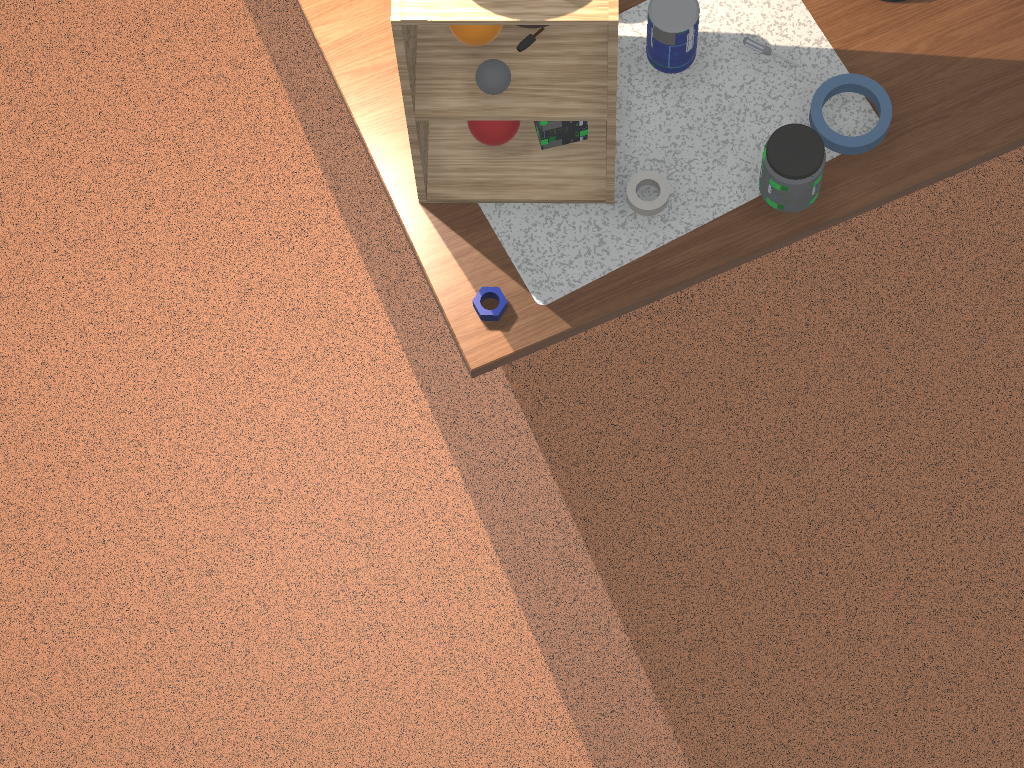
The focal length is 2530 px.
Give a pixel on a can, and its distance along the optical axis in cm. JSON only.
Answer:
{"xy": [672, 34], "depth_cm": 321.7}

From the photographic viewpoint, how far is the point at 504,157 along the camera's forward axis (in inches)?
129.06

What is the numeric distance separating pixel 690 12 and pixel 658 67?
118mm

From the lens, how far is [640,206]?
324.0 cm

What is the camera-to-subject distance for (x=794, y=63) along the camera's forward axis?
10.879 ft

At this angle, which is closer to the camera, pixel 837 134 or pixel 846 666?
pixel 837 134

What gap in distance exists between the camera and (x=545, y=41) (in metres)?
3.063

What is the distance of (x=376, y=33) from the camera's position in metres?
3.358

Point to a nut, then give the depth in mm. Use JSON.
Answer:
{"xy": [490, 294], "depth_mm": 3213}

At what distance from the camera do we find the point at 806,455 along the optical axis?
408.3 centimetres

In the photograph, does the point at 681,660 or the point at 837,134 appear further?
the point at 681,660

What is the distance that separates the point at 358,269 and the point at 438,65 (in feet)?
3.900

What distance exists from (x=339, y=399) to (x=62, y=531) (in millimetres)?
494

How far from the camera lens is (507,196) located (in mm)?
3259

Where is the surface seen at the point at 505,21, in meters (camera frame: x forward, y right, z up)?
(2.806, -0.007, 0.402)

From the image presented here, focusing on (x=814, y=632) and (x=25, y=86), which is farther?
(x=25, y=86)

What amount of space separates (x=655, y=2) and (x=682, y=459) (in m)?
1.060

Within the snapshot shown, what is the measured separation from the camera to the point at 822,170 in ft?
10.410

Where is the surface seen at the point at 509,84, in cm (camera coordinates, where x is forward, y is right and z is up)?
(302.4, -0.3, 35.8)
